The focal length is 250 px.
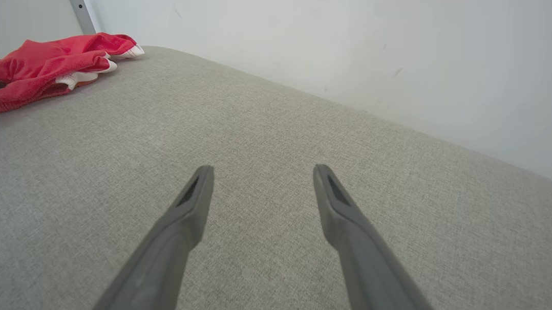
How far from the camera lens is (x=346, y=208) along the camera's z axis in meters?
0.09

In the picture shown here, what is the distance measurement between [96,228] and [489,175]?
0.31 metres

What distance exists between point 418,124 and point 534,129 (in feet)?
0.48

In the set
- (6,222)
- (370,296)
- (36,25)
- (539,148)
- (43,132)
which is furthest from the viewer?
(36,25)

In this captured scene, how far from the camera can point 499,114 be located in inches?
13.63

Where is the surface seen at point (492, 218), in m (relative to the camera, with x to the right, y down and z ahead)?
(0.153, 0.045, 0.177)

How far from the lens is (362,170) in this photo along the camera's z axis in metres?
0.21

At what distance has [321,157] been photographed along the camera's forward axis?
215mm

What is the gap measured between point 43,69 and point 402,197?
38.7 centimetres

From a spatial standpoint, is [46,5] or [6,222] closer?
[6,222]

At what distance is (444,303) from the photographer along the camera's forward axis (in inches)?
5.19

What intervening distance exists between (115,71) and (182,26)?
0.37 metres

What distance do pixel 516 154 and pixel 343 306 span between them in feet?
1.30

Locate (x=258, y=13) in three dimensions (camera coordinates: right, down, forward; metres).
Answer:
(-0.035, -0.283, 0.489)

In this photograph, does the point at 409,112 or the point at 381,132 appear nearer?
the point at 381,132

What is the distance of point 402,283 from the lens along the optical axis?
0.204 ft

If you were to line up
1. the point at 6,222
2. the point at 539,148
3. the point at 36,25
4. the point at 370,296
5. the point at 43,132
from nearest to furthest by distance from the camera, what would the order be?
the point at 370,296, the point at 6,222, the point at 43,132, the point at 539,148, the point at 36,25

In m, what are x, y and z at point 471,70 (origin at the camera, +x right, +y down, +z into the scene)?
(0.268, -0.116, 0.339)

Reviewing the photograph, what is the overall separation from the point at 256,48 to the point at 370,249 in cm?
53.8

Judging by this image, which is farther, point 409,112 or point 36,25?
point 36,25

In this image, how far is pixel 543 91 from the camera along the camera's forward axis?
0.30 meters

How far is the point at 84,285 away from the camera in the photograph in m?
0.13

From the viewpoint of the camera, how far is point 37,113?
26.1cm
